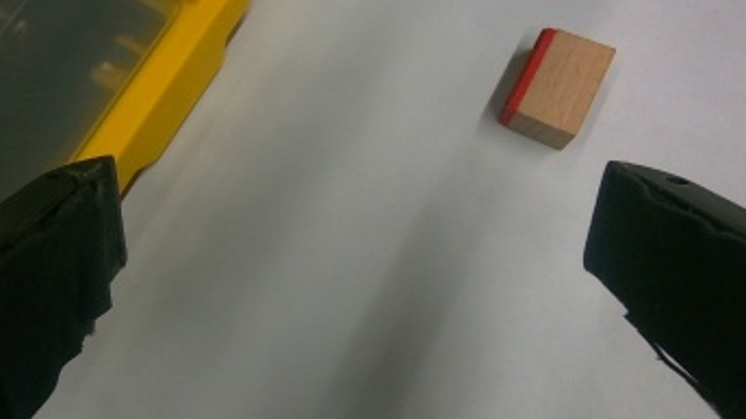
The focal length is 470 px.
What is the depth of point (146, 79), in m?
0.172
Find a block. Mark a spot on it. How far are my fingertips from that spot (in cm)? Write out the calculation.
Where the fingertips would meet: pixel (350, 190), depth ≈ 11.4 cm
Block: pixel (558, 87), depth ≈ 15.7 cm
Ahead = object depth - fingertip depth = 15.7 - 11.4 = 4.3 cm
Right of the fingertips ≈ 7.3 cm
Down from the fingertips ≈ -3.1 cm
Distance = √(ahead² + right² + down²) = √(4.3² + 7.3² + (-3.1)²) = 9.0 cm
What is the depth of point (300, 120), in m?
0.185
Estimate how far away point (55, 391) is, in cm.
16.7
